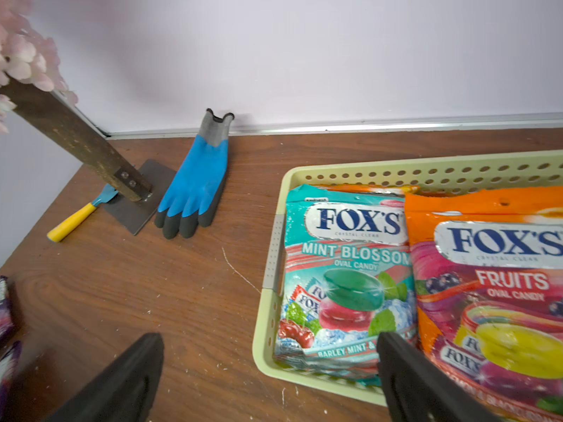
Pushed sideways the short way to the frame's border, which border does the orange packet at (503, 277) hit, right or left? Right
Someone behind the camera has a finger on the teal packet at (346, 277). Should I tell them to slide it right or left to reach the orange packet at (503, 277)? Right
